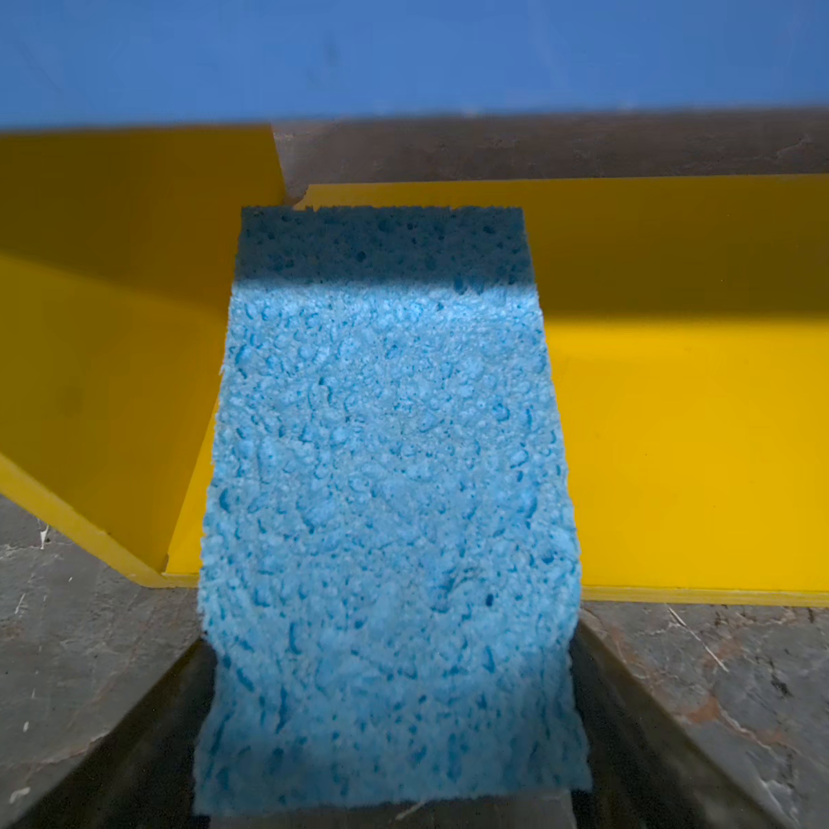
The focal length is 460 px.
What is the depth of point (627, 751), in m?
0.067
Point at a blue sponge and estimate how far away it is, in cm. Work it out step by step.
Location: (388, 599)
Opposite edges: (206, 514), (568, 494)
Span in pixels = √((568 - 206)² + (514 - 494)²) = 363 px
Actual span ≈ 7.1 cm
Distance = focal length × actual span / span in pixels = 460 × 7.1 / 363 = 9.0 cm
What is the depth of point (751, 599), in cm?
13.5
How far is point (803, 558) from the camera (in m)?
0.135
